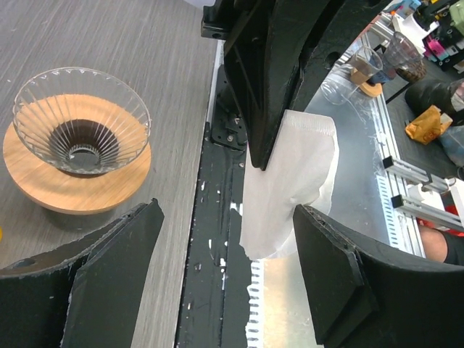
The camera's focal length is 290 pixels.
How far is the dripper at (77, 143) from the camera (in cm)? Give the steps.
True size ≈ 12.0 cm
Edges: (77, 67), (77, 214)
Size in the image = 214 - 67 = 147 px
Depth = focal length * true size / size in the image = 290 * 12.0 / 147 = 23.7 cm
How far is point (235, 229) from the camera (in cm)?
46.0
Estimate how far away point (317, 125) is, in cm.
14.5
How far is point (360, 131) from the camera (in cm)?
76.9
